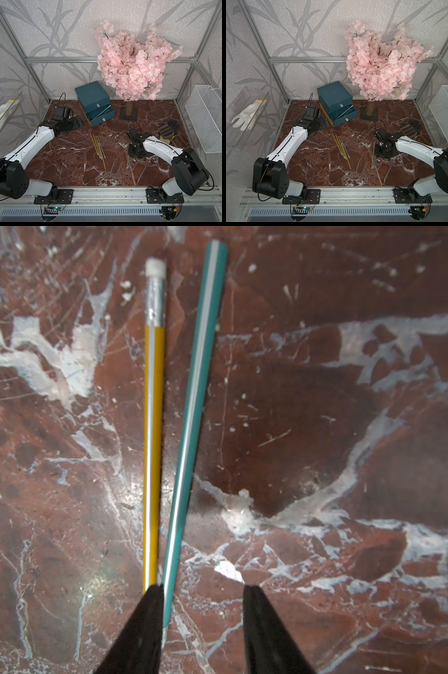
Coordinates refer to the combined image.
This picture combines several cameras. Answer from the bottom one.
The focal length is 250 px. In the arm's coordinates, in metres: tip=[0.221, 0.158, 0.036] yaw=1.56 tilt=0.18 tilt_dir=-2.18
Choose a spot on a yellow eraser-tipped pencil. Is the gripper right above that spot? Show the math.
Yellow eraser-tipped pencil: pixel (154, 420)
Going straight down, the gripper lands at: (214, 537)
Offset right in the picture ≈ -0.026 m
Offset up in the picture ≈ 0.055 m
Picture right, in the arm's axes = (cos(yaw), sin(yaw)) = (cos(1.56), sin(1.56)) = (0.011, 1.000)
Picture up, in the arm's axes = (-sin(yaw), cos(yaw)) = (-1.000, 0.011)
Move = offset right × picture right + offset up × picture up = -0.026 × (0.011, 1.000) + 0.055 × (-1.000, 0.011) = (-0.055, -0.025) m
Goal = tip + move = (0.221, 0.158) + (-0.055, -0.025) = (0.166, 0.133) m
Distance to move = √((-0.055)² + (-0.025)²) = 0.060 m
Lined up (within 0.02 m)? 0.060 ≥ 0.02, so no
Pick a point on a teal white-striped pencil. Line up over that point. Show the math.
Teal white-striped pencil: pixel (193, 412)
Going straight down, the gripper lands at: (214, 537)
Offset right in the picture ≈ -0.010 m
Offset up in the picture ≈ 0.059 m
Picture right, in the arm's axes = (cos(yaw), sin(yaw)) = (cos(1.56), sin(1.56)) = (0.011, 1.000)
Picture up, in the arm's axes = (-sin(yaw), cos(yaw)) = (-1.000, 0.011)
Move = offset right × picture right + offset up × picture up = -0.010 × (0.011, 1.000) + 0.059 × (-1.000, 0.011) = (-0.059, -0.009) m
Goal = tip + move = (0.221, 0.158) + (-0.059, -0.009) = (0.162, 0.149) m
Distance to move = √((-0.059)² + (-0.009)²) = 0.060 m
Lined up before the move (within 0.02 m)? 0.060 ≥ 0.02, so no
